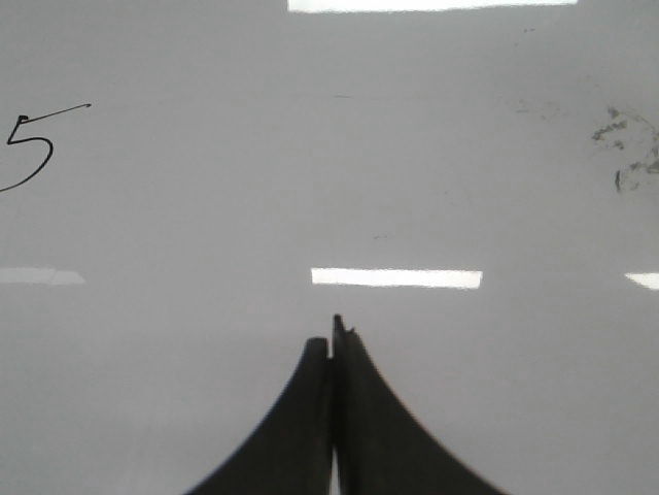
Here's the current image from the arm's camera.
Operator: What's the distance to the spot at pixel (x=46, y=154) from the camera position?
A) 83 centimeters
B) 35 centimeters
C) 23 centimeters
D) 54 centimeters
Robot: B
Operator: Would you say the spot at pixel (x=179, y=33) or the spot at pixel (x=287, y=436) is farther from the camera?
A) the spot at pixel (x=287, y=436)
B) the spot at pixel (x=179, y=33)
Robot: B
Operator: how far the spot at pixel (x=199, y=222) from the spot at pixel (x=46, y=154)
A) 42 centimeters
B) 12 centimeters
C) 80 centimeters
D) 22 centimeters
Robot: B
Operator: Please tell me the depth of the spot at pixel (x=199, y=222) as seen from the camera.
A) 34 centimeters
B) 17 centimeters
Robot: A
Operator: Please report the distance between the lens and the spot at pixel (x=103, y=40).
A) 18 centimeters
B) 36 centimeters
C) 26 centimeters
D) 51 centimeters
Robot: B
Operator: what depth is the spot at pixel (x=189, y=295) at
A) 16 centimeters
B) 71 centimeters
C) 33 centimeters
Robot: C
